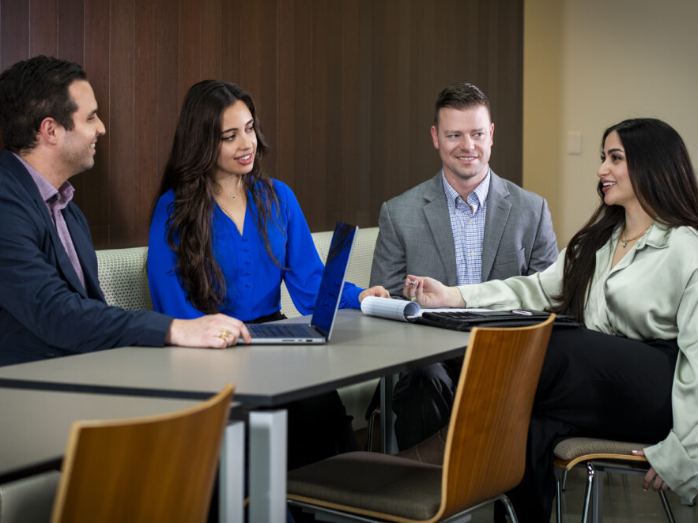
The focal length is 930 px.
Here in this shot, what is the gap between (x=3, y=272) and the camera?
2.21 metres

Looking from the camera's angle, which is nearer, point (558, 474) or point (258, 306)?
point (558, 474)

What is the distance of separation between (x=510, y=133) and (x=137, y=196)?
3.40 meters

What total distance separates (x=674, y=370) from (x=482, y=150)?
1.27m

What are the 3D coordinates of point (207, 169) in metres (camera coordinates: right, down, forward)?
(-0.45, -0.29, 2.96)

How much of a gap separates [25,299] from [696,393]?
1652 mm

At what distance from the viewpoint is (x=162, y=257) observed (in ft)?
9.41

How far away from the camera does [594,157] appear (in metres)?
6.11

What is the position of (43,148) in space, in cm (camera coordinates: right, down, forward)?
(-83, -30, 251)

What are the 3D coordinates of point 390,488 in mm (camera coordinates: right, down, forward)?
(88, 486, 1987)

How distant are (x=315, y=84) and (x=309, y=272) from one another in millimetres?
1413

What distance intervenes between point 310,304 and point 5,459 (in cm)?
190

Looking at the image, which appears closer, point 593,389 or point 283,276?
point 593,389

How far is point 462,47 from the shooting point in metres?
5.56

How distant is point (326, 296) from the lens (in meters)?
2.28

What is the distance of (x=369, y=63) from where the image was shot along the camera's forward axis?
4.67m

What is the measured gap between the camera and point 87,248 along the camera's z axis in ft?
8.58

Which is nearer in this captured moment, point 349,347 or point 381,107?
point 349,347

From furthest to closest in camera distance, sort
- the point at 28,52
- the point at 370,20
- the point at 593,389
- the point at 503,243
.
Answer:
the point at 370,20, the point at 503,243, the point at 28,52, the point at 593,389

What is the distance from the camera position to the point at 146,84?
3.33 meters

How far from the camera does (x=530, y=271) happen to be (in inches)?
138

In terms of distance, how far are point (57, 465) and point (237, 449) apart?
0.36 metres

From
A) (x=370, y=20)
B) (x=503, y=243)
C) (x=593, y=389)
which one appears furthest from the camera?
(x=370, y=20)
